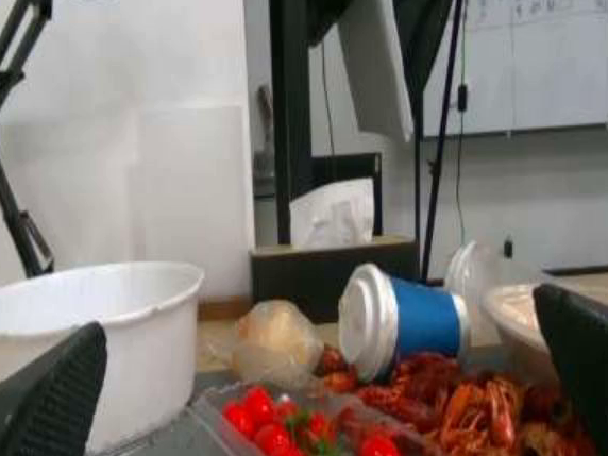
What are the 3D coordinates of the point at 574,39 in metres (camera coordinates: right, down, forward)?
(1.310, -0.678, 2.617)

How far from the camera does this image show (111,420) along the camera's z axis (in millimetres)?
408

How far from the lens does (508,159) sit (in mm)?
3019

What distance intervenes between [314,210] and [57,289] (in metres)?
0.348

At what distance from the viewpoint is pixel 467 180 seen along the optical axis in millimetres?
3010

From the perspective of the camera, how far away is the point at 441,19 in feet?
4.579

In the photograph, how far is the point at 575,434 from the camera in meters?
0.380

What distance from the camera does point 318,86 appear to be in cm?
273.3

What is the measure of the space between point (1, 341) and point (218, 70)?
1.495 ft

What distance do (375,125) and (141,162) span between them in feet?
2.935

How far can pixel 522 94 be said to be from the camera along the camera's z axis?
103.28 inches

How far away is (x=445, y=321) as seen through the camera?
51.7cm

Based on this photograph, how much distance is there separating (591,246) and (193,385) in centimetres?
315.2

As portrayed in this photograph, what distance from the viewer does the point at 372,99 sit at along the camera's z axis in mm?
1466

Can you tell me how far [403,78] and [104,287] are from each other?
0.887m

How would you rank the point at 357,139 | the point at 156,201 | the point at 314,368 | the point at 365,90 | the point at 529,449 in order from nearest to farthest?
the point at 529,449 < the point at 314,368 < the point at 156,201 < the point at 365,90 < the point at 357,139

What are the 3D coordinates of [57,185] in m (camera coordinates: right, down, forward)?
(-0.361, -0.047, 0.748)

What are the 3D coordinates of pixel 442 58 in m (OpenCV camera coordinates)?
(0.666, -0.601, 2.562)

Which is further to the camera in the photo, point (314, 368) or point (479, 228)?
point (479, 228)

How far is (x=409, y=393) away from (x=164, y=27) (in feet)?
1.736

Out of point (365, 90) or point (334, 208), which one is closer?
point (334, 208)

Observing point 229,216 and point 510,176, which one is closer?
point 229,216

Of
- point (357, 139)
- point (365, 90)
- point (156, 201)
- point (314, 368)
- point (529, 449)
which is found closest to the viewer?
point (529, 449)
